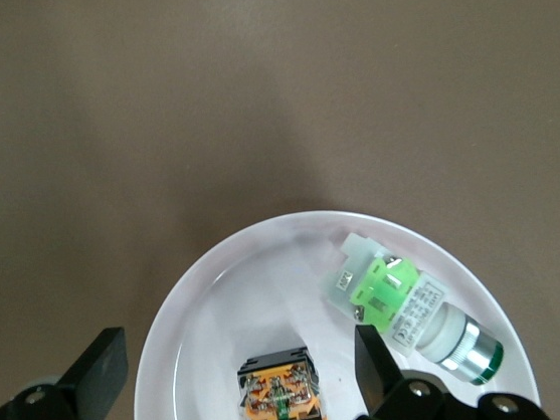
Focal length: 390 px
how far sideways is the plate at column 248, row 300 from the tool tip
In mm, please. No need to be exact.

2 right

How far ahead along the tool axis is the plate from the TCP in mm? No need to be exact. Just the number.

39

